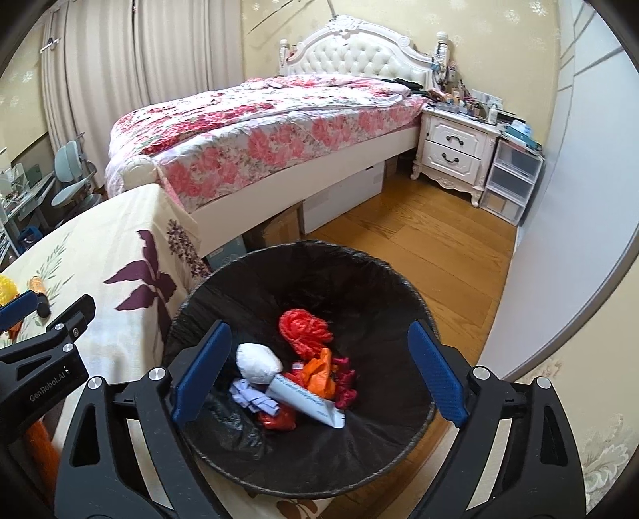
is the surface at (237, 243) more distant from the lens than the surface at (149, 107)
Nope.
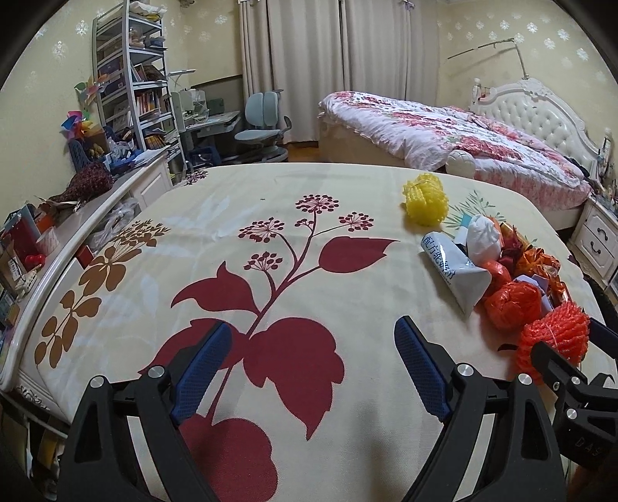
is the surface at (239, 148) more distant from the lens than the surface at (350, 176)
Yep.
